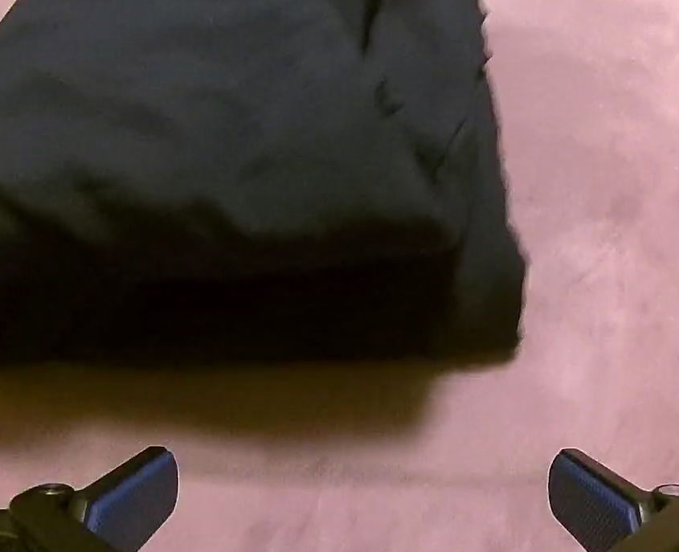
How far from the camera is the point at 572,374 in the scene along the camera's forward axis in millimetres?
242

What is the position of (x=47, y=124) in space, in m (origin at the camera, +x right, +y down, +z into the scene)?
(-0.101, -0.053, 0.187)

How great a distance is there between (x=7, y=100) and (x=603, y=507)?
236 millimetres

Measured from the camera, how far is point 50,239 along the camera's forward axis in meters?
0.175

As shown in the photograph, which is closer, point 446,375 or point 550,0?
point 446,375

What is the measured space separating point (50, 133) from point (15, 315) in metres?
0.074

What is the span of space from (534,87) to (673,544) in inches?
13.66

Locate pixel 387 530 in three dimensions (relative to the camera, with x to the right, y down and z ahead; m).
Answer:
(0.017, 0.093, 0.206)

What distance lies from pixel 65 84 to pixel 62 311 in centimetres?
8.6

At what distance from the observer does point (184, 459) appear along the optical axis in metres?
0.222

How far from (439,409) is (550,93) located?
0.236 meters

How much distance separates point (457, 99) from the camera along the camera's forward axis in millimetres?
222

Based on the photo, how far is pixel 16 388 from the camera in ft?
0.789

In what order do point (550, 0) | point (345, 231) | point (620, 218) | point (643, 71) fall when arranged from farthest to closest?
point (550, 0) > point (643, 71) > point (620, 218) > point (345, 231)

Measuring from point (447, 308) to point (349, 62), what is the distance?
9.7 centimetres

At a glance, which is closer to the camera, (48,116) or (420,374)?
(48,116)

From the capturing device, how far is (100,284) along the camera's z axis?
205 mm

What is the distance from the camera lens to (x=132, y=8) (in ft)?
0.734

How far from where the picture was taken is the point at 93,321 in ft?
0.723

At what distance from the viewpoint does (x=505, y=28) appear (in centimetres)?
40.9

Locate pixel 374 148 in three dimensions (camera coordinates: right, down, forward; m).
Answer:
(0.010, -0.037, 0.173)

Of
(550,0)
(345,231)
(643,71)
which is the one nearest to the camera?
(345,231)

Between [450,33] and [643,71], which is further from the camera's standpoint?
[643,71]
